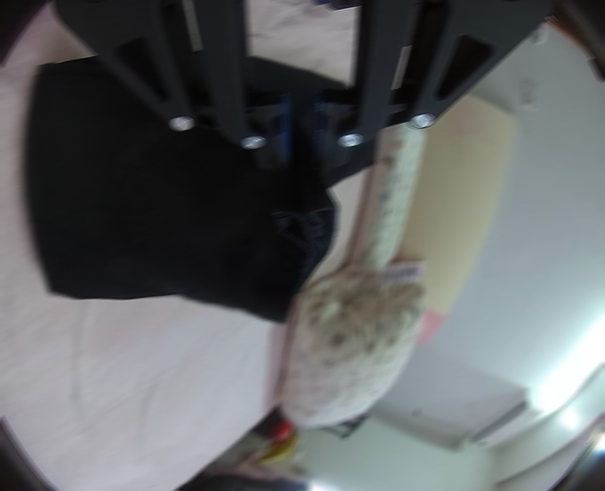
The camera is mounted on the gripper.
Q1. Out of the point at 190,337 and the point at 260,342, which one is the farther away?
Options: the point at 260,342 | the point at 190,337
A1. the point at 260,342

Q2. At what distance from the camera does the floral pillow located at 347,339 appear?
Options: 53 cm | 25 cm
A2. 53 cm

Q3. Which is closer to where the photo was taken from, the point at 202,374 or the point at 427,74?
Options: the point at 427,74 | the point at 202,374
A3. the point at 427,74

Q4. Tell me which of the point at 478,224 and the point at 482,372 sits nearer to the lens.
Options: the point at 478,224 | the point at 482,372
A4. the point at 478,224

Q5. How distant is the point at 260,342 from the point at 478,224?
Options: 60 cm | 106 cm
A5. 106 cm

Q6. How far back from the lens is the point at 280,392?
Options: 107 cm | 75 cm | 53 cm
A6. 75 cm

